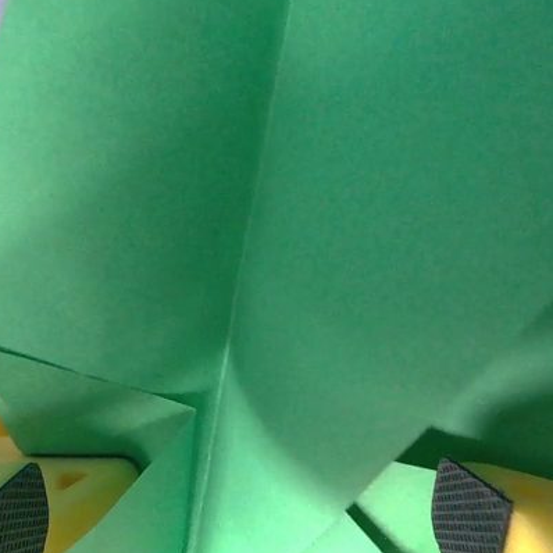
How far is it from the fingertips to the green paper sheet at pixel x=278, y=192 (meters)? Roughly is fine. 0.05 meters.
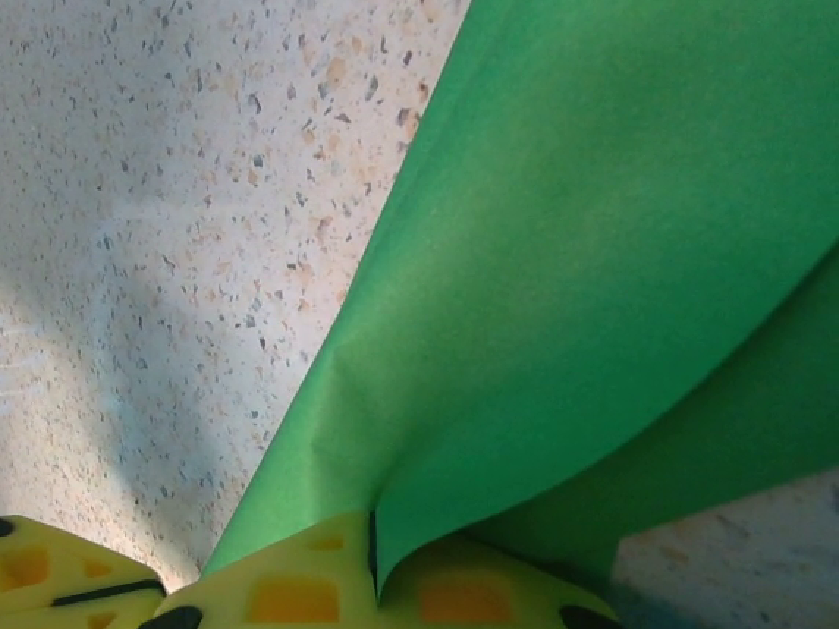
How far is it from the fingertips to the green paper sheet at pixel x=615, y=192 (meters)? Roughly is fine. 0.06 meters.
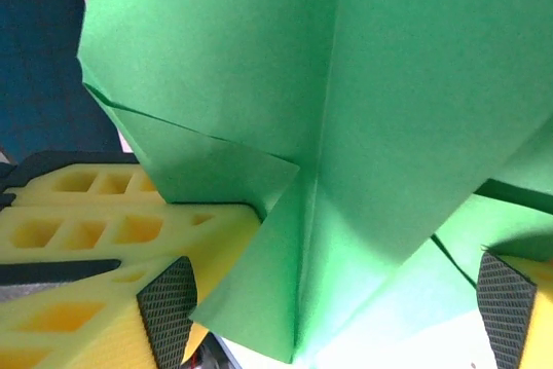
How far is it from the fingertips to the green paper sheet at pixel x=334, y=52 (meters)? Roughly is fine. 0.05 meters.
